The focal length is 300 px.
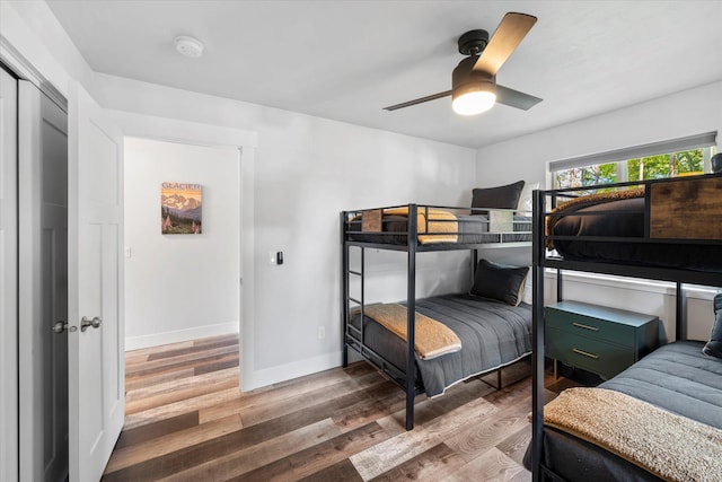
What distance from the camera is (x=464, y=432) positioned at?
2010 millimetres

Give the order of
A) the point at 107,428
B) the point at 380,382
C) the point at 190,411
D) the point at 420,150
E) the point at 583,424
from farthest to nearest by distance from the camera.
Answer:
1. the point at 420,150
2. the point at 380,382
3. the point at 190,411
4. the point at 107,428
5. the point at 583,424

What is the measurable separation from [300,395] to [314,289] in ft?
2.92

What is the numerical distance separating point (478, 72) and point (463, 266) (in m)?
2.65

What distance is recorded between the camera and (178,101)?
2225mm

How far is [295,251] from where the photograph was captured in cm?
271

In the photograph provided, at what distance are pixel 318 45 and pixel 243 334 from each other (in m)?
2.17

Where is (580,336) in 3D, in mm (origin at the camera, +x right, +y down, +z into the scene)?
(1801, 787, 2447)

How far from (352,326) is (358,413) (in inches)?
32.3

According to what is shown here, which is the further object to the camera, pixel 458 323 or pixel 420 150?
pixel 420 150

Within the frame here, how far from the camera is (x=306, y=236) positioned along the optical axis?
276 cm

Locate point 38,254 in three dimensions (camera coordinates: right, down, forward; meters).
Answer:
(-1.45, 0.06, 1.35)

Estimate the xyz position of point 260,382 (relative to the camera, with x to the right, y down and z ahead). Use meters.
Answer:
(-0.86, 1.20, 2.55)

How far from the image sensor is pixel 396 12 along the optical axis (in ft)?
4.73

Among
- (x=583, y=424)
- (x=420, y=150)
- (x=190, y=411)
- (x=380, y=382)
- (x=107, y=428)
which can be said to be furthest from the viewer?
(x=420, y=150)

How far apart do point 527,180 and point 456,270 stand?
1296 millimetres

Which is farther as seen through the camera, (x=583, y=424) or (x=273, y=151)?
(x=273, y=151)

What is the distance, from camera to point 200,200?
359 cm

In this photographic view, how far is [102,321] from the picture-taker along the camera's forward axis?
63.0 inches

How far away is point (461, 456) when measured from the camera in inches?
70.9

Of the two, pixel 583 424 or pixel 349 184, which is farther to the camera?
pixel 349 184

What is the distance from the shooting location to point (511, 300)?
9.81 feet

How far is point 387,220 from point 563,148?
2.12 m
